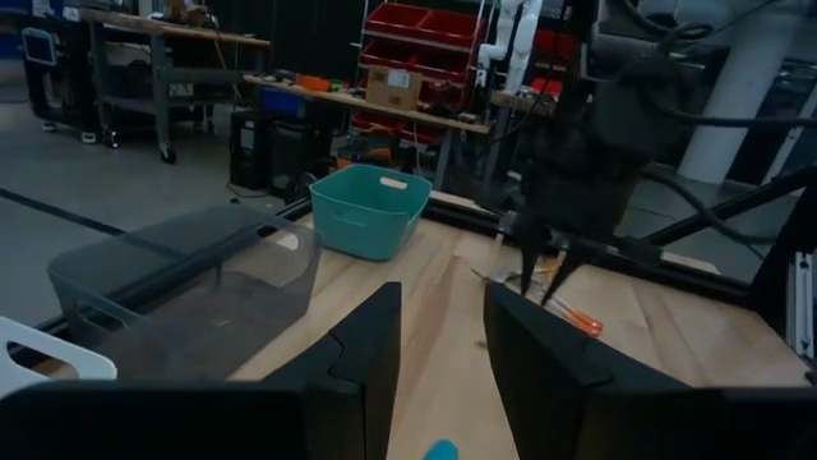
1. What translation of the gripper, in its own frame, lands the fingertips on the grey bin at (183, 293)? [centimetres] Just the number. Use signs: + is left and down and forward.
(24.7, 14.7, 28.0)
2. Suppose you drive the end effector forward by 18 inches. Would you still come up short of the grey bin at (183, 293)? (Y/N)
N.
